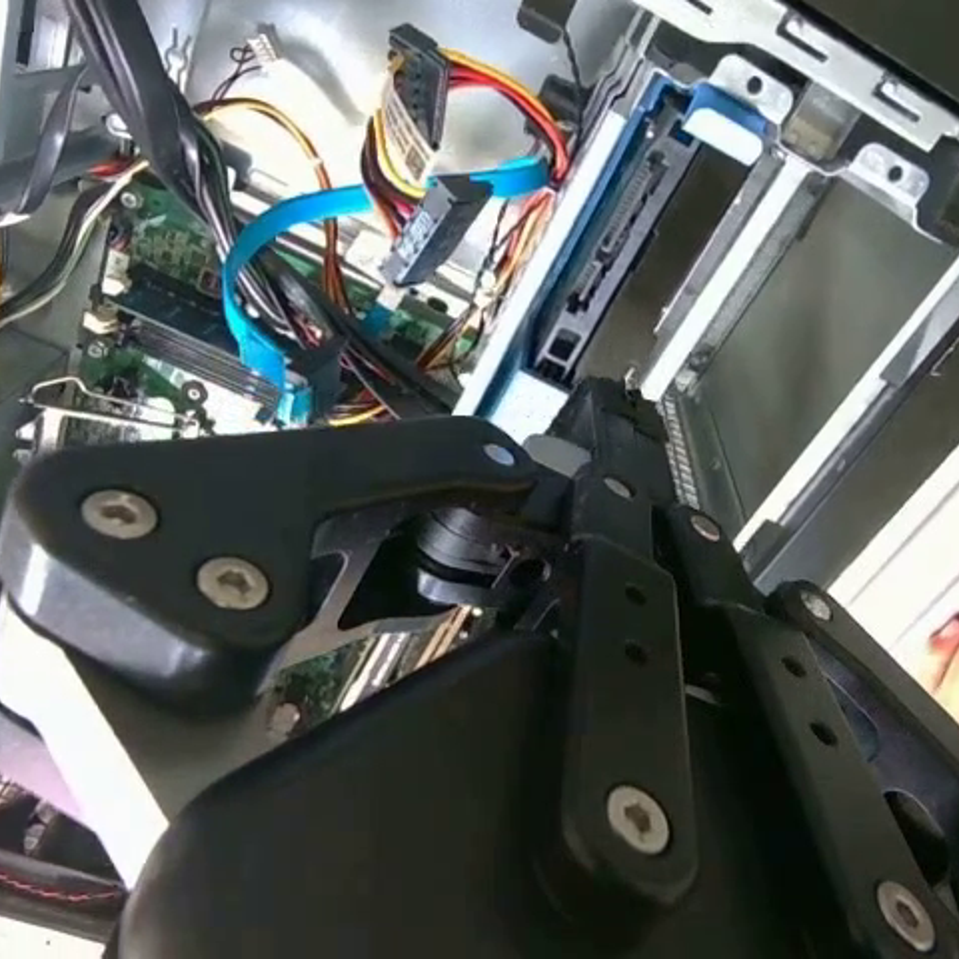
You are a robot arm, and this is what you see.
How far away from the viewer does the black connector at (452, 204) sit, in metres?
Close to 0.144 metres.
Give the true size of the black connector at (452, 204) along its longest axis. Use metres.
Maybe 0.024 metres.
